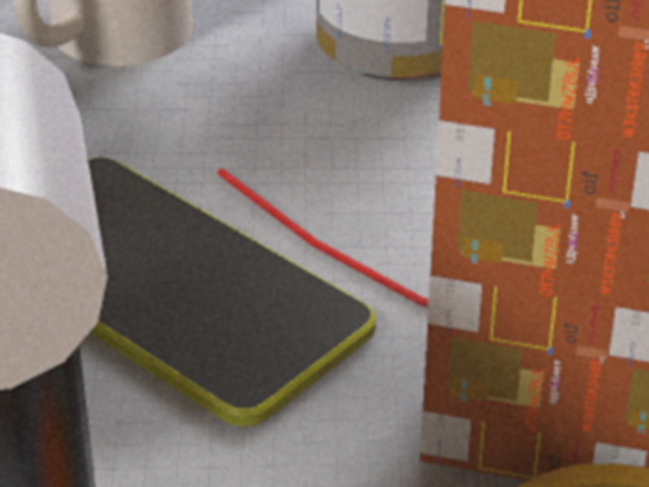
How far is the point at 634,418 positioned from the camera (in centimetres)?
52.0

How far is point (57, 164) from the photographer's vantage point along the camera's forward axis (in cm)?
34.1

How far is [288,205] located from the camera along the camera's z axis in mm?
670

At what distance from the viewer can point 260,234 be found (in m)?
0.66

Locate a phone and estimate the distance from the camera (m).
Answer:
(213,303), 0.610 m

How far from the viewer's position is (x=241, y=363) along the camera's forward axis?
23.03 inches
